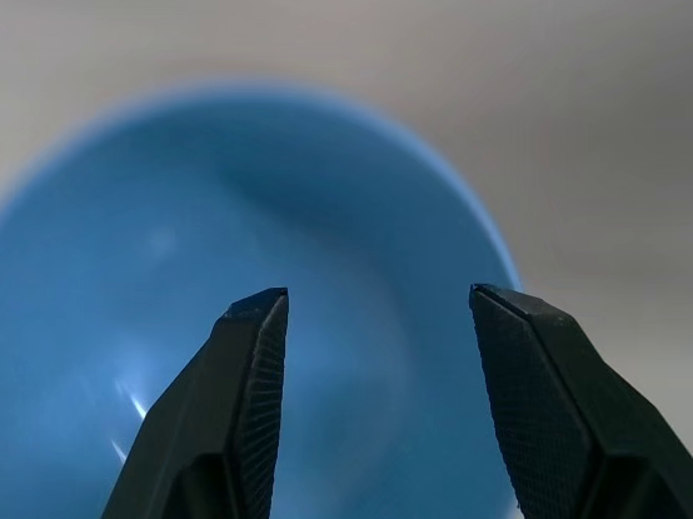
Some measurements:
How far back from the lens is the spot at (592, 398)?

6.4 cm

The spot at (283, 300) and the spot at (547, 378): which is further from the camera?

The spot at (283, 300)

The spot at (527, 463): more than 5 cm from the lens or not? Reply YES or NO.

YES

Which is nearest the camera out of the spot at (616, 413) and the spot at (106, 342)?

The spot at (616, 413)

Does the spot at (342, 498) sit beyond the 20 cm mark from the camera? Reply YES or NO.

NO

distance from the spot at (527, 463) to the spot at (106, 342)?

12.4 cm

